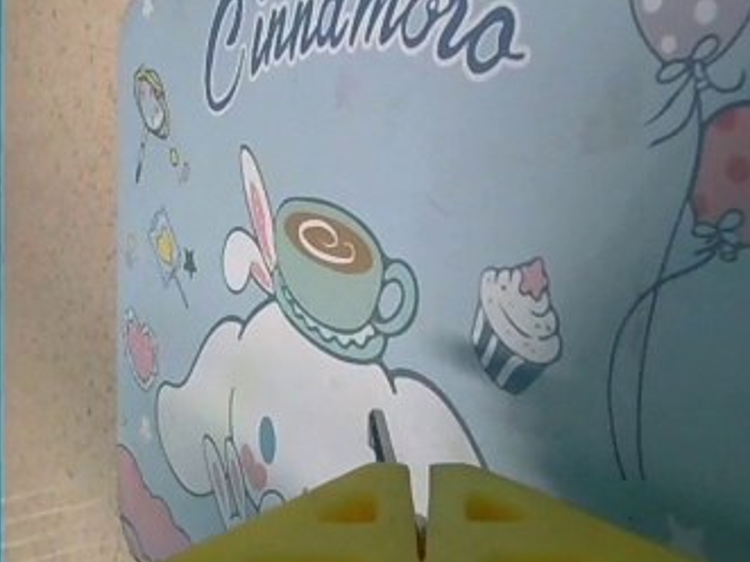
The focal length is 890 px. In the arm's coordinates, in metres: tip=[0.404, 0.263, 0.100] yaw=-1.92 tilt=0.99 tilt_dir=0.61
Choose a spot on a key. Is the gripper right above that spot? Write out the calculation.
Key: pixel (379, 436)
Where the gripper would land: (505, 489)
Offset right in the image ~ -0.025 m
Offset up in the image ~ 0.002 m
Image right, in the arm's axes = (cos(yaw), sin(yaw)) = (cos(-1.92), sin(-1.92)) = (-0.342, -0.940)
Image up, in the arm's axes = (-sin(yaw), cos(yaw)) = (0.940, -0.342)
Move = offset right * image right + offset up * image up = -0.025 * (-0.342, -0.940) + 0.002 * (0.940, -0.342) = (0.010, 0.023) m
Target = tip + move = (0.404, 0.263) + (0.010, 0.023) = (0.414, 0.286) m
Length of the move = sqrt(0.010**2 + 0.023**2) = 0.025 m
Lined up (within 0.02 m)? 0.025 >= 0.02, so no
